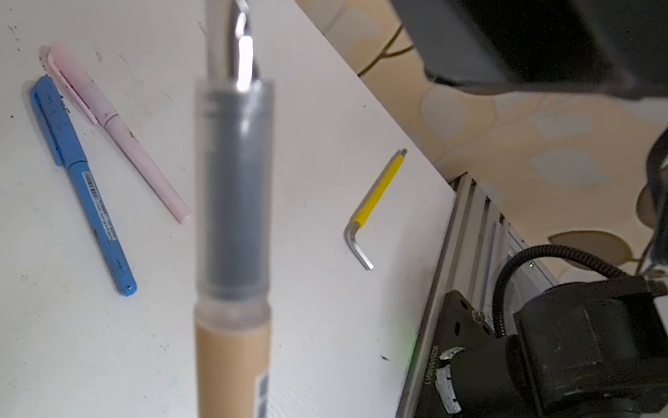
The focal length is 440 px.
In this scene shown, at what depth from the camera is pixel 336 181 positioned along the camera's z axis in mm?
437

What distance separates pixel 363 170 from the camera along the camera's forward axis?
0.477 m

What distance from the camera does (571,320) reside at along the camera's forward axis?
32.4 centimetres

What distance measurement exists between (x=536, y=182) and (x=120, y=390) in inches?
22.67

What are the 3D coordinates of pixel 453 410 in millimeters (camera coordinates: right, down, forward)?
(92, 154, 371)

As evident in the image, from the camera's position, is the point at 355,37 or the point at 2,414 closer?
the point at 2,414

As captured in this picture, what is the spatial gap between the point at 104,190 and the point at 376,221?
0.267 meters

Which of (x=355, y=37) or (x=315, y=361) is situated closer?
(x=315, y=361)

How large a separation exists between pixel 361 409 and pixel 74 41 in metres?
0.322

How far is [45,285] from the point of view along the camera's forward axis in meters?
0.203

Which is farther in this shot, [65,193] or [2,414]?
[65,193]

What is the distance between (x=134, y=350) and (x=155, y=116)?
0.544 ft

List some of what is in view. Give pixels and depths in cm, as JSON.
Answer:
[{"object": "pink pen", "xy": [119, 130], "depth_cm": 27.5}, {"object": "blue pen", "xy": [82, 185], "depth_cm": 23.7}, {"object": "yellow hex key", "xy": [368, 206], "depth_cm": 44.3}]

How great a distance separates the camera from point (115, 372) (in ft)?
0.687

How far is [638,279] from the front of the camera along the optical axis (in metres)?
0.328

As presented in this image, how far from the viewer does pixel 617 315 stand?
31.8cm

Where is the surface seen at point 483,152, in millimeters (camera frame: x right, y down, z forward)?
(180, -61, 642)

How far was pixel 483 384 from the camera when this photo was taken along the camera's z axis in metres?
0.361
